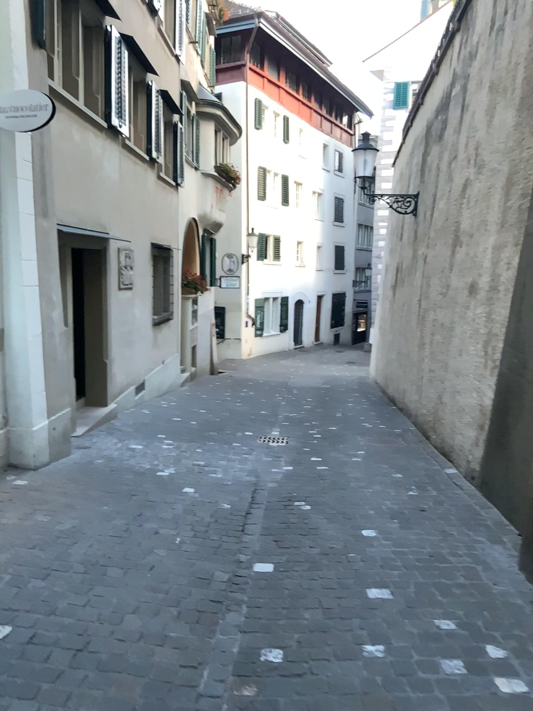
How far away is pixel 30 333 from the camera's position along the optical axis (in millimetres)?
4699

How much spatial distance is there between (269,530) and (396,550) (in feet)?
2.59

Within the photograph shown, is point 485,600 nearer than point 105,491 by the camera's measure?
Yes

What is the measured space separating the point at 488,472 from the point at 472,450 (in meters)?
0.31

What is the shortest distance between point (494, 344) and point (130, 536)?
9.69ft

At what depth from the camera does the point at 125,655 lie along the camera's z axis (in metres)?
2.25

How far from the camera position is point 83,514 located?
3746 millimetres

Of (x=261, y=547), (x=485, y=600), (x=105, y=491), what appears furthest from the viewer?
(x=105, y=491)

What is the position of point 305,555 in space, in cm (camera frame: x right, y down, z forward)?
(22, 115, 328)

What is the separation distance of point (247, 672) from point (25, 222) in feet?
12.1

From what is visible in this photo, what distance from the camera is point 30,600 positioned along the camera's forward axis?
2.60 meters

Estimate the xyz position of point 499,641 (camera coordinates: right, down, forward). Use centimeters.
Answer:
(95, 119, 239)

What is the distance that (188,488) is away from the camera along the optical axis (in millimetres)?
4484

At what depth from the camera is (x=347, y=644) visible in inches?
93.2

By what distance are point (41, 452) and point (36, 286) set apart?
4.41 ft

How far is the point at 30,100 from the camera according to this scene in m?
4.45

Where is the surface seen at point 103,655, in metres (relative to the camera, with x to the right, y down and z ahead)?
(-0.61, 1.16, 2.23)

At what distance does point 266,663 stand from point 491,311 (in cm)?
335

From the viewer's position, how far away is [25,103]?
4.39m

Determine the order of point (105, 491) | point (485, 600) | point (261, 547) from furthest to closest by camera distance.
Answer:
point (105, 491) > point (261, 547) > point (485, 600)

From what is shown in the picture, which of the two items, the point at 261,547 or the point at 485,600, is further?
the point at 261,547

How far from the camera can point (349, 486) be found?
464cm
